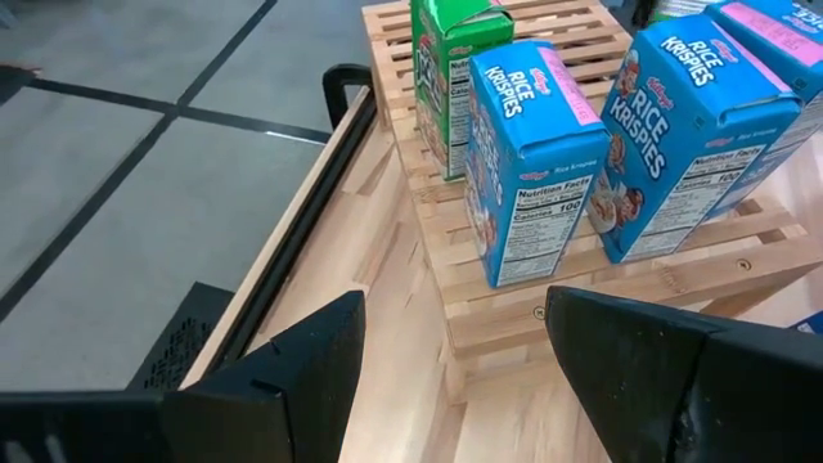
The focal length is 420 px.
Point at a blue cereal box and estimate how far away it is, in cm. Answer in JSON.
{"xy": [538, 140], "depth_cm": 16.0}
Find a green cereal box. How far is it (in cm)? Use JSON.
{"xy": [458, 26], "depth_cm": 20.7}
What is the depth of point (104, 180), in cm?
164.6
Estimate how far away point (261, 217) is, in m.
1.498
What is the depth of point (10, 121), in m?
1.885
